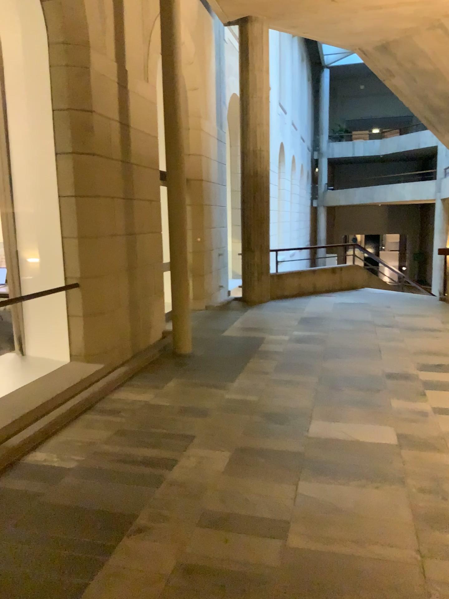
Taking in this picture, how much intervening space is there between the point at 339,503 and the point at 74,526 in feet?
4.47

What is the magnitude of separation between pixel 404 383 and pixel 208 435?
1956mm

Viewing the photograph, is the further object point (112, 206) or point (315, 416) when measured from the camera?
point (112, 206)

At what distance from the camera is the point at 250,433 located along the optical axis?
354 centimetres

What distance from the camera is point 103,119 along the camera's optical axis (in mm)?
4766

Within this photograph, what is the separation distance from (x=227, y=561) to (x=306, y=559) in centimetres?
35

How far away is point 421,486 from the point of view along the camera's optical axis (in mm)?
2793

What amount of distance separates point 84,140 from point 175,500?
11.3 feet

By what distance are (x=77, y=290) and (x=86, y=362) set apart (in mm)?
728

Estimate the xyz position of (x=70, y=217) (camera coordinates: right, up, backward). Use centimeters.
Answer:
(-147, 72, -480)

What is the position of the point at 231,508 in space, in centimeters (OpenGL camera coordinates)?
(4, -112, -262)

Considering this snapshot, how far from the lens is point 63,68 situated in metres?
4.61

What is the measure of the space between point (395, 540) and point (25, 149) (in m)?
4.28

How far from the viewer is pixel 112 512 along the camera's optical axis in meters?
2.59

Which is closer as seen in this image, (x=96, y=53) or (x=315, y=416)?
(x=315, y=416)

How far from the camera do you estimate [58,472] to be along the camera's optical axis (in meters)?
3.01

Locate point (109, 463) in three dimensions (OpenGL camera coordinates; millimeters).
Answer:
(-709, -1063, -3119)

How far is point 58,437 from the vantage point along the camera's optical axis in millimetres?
3504

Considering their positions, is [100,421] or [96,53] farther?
[96,53]

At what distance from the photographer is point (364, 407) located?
394cm

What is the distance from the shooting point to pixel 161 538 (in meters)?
2.37
